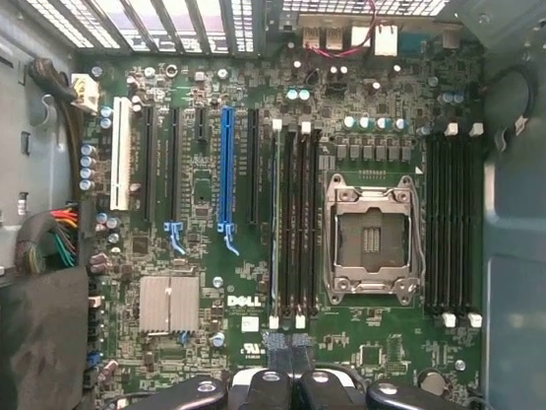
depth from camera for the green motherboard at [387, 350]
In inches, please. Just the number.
12.2

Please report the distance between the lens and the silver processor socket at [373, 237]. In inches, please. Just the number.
12.2

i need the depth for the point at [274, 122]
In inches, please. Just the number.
11.5

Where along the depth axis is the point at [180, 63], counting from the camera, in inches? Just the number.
12.2

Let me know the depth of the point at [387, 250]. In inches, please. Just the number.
12.2

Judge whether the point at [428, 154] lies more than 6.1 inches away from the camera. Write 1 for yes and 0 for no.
1

